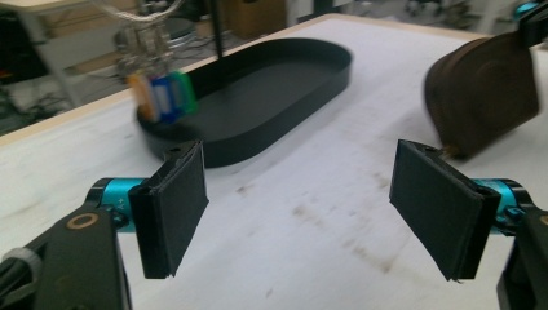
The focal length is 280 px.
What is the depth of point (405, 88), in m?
0.35
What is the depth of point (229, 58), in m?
0.39
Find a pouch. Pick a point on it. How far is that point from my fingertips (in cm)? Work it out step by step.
Where the fingertips would meet: at (298, 173), depth: about 11.4 cm
Pouch: at (485, 91), depth: about 23.0 cm
Forward = object depth - fingertip depth = 23.0 - 11.4 = 11.6 cm
Right of the fingertips: about 16.5 cm
Down from the fingertips: about -6.0 cm
Distance = sqrt(forward^2 + right^2 + down^2) = sqrt(11.6^2 + 16.5^2 + (-6.0)^2) = 21.0 cm
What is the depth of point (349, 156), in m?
0.26
